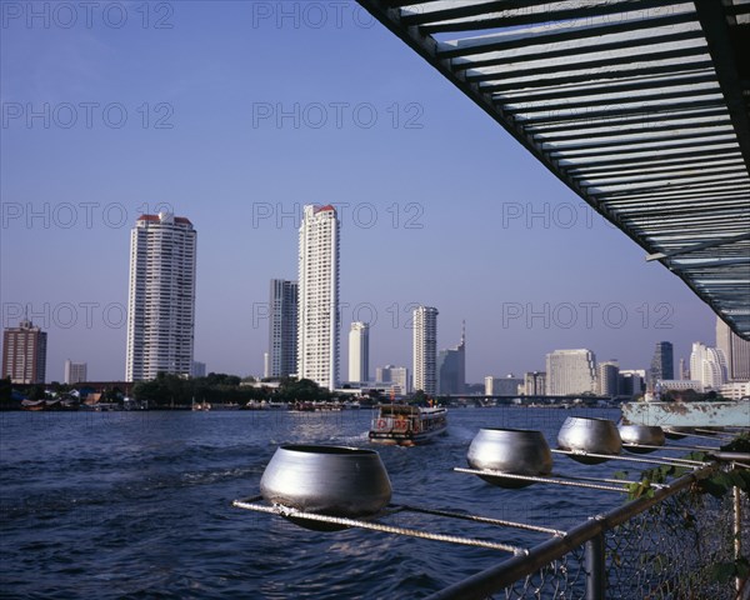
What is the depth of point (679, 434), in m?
9.52
